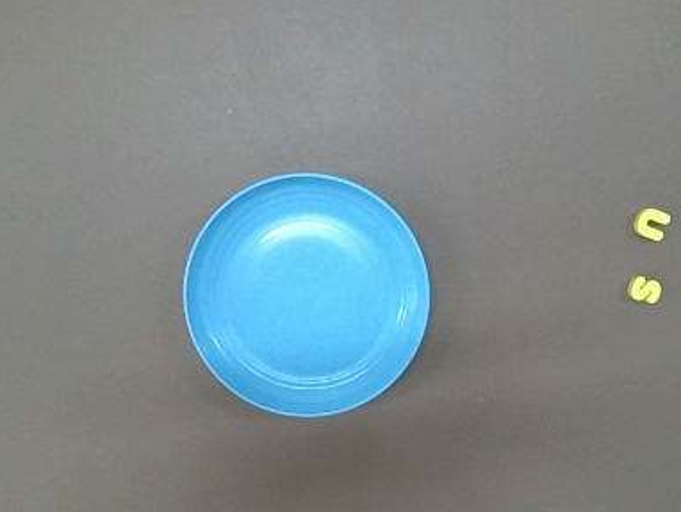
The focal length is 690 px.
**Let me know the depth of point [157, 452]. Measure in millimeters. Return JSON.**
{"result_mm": 591}

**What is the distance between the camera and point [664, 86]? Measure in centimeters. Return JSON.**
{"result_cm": 55.9}

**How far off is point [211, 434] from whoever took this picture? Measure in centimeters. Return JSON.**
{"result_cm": 59.0}

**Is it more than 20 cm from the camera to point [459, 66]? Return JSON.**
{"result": true}

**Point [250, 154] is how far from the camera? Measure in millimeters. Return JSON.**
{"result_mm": 569}

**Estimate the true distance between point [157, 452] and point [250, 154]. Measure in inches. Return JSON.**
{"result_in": 10.5}

